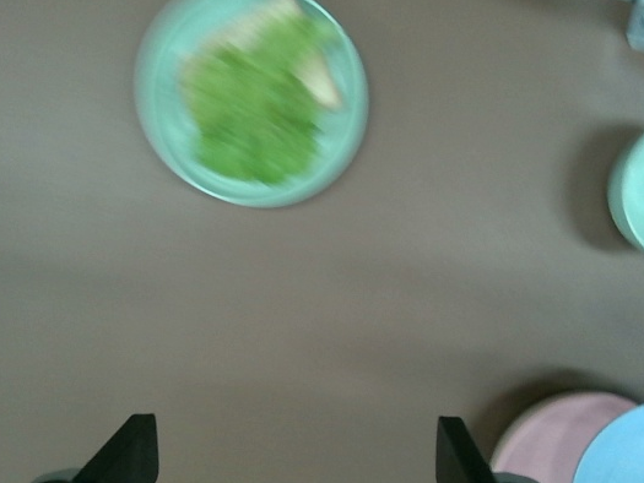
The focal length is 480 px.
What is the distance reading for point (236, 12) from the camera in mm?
439

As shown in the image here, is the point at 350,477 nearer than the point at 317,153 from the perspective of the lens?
No

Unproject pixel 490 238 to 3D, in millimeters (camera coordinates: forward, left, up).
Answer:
(482, -171, 3)

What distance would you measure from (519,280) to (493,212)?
7.5 centimetres

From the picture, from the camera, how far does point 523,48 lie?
474mm

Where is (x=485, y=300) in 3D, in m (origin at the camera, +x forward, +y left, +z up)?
(0.485, -0.168, -0.061)

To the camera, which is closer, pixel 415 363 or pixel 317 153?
pixel 317 153

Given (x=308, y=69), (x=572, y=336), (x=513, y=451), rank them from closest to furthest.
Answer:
(x=308, y=69)
(x=513, y=451)
(x=572, y=336)

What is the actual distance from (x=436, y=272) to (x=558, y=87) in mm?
222

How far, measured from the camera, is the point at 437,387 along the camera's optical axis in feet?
1.595

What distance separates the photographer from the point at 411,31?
46.6cm

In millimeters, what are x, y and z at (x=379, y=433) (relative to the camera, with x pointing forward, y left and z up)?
(485, -60, -200)

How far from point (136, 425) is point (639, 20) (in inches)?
22.32

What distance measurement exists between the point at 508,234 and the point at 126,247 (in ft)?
1.243

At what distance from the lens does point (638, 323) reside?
0.496m

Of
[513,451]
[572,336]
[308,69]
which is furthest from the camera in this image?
[572,336]

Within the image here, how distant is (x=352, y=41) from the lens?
463mm

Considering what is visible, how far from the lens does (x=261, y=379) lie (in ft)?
1.555

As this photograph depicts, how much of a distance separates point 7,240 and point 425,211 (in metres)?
0.403

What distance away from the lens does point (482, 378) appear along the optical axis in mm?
489

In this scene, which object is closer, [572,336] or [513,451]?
[513,451]

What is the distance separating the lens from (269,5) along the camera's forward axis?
43.7cm

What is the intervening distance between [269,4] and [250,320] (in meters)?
0.295
